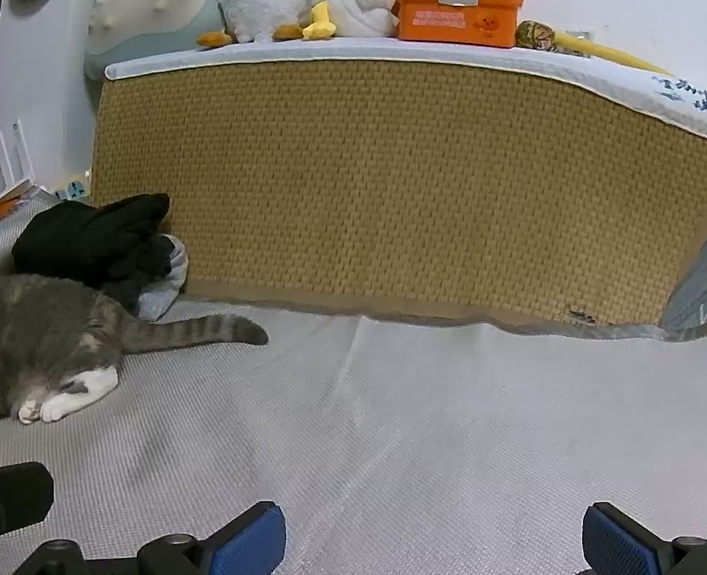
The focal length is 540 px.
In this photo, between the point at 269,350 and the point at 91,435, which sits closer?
the point at 91,435

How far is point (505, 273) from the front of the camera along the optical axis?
0.808 m

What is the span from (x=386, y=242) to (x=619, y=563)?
752mm

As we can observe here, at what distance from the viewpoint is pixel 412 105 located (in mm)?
800

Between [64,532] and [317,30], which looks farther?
[317,30]

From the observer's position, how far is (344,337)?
0.751 metres

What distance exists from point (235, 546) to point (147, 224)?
0.779 m

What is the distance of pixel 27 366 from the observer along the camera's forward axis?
0.552 meters

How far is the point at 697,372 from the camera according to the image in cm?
63.7

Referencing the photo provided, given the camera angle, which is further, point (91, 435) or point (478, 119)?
point (478, 119)

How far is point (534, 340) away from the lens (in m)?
0.736

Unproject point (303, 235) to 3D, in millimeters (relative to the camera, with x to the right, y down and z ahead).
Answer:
(-80, -83, 863)

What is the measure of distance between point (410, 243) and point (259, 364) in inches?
11.86

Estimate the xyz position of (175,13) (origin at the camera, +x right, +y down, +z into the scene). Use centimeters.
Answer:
(-33.8, -51.1, 88.1)

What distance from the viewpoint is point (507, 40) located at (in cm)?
77.7

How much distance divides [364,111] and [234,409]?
1.594 ft

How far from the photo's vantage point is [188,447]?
0.514 metres

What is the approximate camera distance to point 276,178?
2.820 ft

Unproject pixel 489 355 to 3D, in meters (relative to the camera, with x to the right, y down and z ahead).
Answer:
(0.179, 0.088, 0.699)

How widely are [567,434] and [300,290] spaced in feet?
1.581

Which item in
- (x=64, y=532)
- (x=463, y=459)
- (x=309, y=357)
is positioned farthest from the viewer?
(x=309, y=357)

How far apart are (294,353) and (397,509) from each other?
0.308 metres

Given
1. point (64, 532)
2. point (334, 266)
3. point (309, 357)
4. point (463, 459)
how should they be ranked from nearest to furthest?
point (64, 532), point (463, 459), point (309, 357), point (334, 266)
